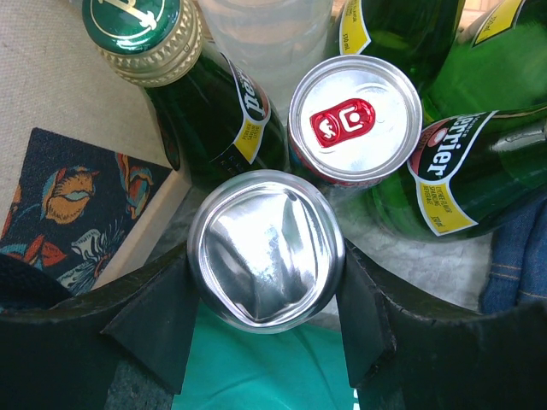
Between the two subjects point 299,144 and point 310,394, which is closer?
point 299,144

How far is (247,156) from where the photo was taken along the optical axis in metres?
0.157

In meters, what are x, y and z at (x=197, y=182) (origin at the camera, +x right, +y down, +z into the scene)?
(-0.043, -0.011, 0.177)

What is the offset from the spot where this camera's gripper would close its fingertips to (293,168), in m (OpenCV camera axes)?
(0.012, -0.035, 0.014)

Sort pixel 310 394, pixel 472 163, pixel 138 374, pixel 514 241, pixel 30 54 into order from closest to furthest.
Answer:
1. pixel 138 374
2. pixel 30 54
3. pixel 472 163
4. pixel 310 394
5. pixel 514 241

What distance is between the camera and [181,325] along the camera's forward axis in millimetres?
115

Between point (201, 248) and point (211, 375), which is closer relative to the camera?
point (201, 248)

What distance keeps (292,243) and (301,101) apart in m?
0.058

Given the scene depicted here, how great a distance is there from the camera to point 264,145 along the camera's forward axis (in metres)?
0.164

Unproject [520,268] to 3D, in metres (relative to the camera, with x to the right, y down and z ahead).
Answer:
(0.164, 0.045, 0.228)

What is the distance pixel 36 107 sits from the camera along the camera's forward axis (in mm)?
110

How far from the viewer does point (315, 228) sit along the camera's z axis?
115 millimetres

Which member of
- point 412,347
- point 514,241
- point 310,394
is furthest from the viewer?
point 514,241

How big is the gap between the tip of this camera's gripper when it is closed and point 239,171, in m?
0.039

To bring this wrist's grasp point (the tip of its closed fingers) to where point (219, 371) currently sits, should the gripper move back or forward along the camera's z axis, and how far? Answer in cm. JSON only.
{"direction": "forward", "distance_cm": 5.5}

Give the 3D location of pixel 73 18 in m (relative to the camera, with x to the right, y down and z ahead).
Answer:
(-0.070, -0.063, 0.113)

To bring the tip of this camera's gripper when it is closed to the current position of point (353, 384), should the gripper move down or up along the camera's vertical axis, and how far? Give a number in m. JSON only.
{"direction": "down", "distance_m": 0.041}

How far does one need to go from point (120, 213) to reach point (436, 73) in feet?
0.610

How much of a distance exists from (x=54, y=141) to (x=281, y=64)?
10.9cm

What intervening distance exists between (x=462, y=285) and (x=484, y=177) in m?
0.159

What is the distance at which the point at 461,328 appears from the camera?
0.043 metres

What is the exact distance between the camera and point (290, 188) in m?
0.117

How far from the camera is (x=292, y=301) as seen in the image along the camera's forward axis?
0.370 ft

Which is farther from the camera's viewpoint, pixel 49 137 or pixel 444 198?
pixel 444 198

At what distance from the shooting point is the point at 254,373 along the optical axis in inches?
8.00

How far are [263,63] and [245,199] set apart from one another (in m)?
0.088
